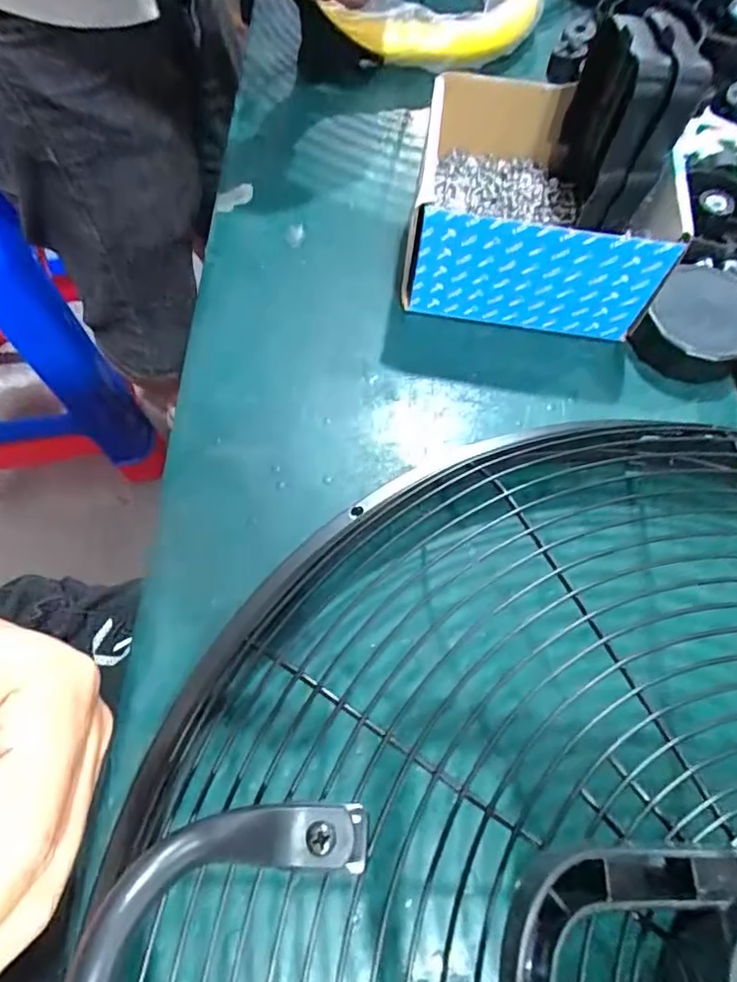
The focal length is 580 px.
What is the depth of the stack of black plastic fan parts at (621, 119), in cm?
28.9
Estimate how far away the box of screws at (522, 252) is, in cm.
32.8
